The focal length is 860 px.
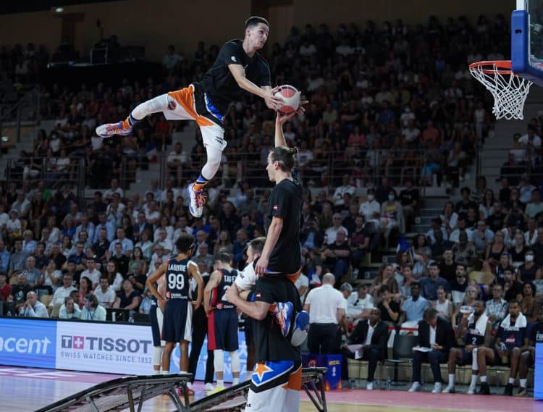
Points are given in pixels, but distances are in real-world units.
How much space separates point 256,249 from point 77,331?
921 centimetres

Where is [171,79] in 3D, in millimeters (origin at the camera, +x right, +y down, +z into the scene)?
(-2846, -3623, 24703)

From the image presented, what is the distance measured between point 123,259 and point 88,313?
8.36ft

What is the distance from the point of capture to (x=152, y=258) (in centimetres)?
1792

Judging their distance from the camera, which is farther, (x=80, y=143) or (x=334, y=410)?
(x=80, y=143)

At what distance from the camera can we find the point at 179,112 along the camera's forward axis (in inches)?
289

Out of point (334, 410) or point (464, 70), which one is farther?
point (464, 70)

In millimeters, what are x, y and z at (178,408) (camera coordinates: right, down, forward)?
(-854, 1855, 7934)

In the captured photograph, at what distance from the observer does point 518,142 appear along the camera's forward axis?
1811 cm

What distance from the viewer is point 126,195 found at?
22422 mm

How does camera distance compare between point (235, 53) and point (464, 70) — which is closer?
point (235, 53)

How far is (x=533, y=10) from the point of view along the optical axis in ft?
25.0

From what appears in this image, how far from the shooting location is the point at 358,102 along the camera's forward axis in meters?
21.0

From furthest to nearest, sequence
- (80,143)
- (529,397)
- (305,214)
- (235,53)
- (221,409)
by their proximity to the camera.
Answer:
(80,143) > (305,214) > (529,397) > (221,409) > (235,53)

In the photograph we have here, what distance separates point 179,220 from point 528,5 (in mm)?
12180

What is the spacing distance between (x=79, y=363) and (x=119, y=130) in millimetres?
8913

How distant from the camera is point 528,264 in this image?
14867mm

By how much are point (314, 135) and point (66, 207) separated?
6.43 meters

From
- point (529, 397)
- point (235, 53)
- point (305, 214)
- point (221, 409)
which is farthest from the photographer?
point (305, 214)

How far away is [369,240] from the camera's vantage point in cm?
1744

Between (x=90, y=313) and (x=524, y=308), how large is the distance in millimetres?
7584

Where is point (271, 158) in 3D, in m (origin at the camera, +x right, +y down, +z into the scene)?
(0.00, -0.35, 6.44)

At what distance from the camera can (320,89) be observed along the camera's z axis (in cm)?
2195
